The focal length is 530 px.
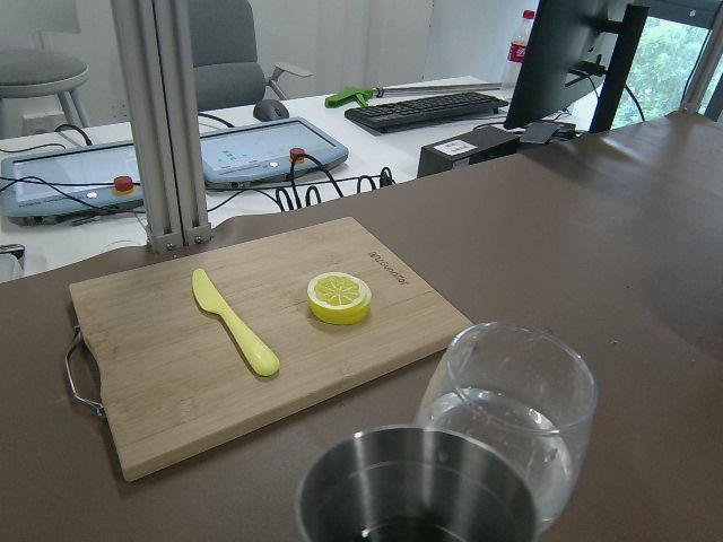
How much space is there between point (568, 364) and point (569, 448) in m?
0.038

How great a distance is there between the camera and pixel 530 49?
85.9 cm

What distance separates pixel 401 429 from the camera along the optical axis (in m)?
0.231

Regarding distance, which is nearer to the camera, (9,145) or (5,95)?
(9,145)

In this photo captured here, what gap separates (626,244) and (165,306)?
1.901 feet

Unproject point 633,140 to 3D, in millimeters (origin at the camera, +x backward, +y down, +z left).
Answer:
(-1037, -264, -536)

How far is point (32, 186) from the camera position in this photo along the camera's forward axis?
84.9 centimetres

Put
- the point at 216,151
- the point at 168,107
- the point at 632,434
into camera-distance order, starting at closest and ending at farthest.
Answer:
the point at 632,434
the point at 168,107
the point at 216,151

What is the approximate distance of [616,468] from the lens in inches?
16.29

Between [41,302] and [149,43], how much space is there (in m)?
0.272

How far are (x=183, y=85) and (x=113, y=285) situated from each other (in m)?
0.210

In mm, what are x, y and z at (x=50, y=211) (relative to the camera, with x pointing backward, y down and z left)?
(-809, -96, 481)

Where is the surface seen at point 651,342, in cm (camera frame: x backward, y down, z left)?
(-54.0, 7.1, -29.8)

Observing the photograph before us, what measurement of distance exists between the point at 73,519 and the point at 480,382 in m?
0.291

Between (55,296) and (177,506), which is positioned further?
(55,296)

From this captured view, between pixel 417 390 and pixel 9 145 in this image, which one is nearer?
pixel 417 390

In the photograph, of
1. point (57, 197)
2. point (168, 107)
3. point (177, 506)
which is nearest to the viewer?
point (177, 506)

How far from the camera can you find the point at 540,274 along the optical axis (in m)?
0.628

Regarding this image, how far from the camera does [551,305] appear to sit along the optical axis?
0.580 metres

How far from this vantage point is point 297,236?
625 millimetres

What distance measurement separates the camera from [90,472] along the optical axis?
0.377 meters

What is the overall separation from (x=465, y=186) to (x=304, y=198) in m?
0.263

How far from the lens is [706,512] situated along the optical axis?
38.7 centimetres
